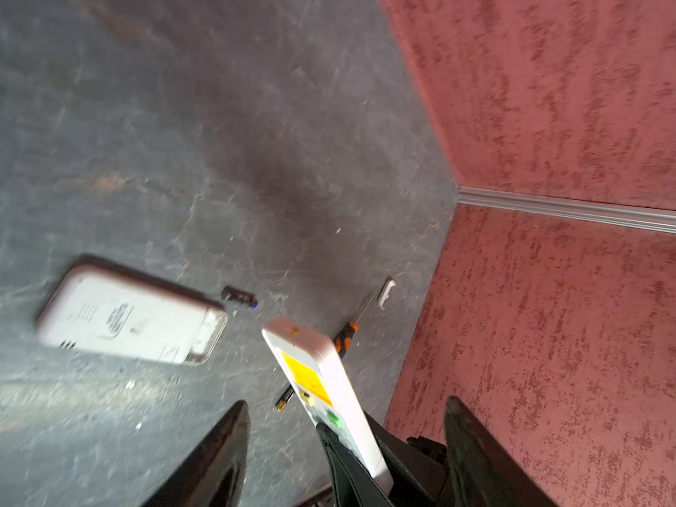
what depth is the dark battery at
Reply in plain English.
The camera is 12.3 inches from the dark battery.
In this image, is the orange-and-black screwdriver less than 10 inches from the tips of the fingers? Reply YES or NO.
NO
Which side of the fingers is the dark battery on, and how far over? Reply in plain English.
Roughly 4.5 inches left for the dark battery.
